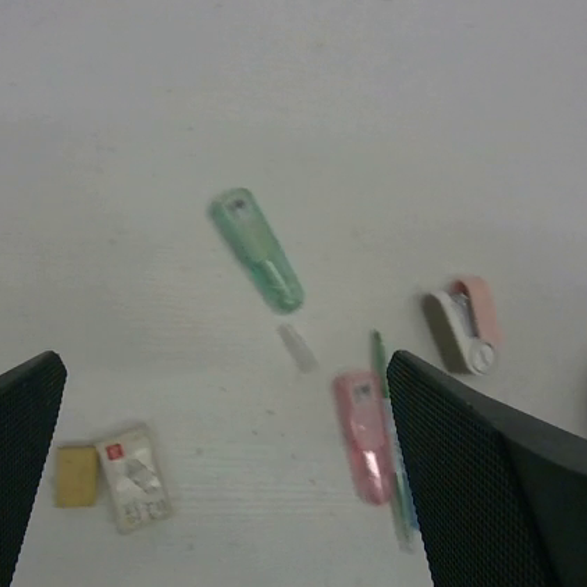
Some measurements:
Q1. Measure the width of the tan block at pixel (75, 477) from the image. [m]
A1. 0.023

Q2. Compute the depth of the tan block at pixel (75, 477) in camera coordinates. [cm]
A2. 30.0

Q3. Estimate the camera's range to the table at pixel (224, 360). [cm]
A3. 34.0

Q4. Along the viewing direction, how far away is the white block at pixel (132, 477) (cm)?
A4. 30.4

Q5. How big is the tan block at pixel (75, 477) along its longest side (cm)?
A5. 3.4

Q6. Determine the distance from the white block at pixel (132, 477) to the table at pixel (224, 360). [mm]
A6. 87

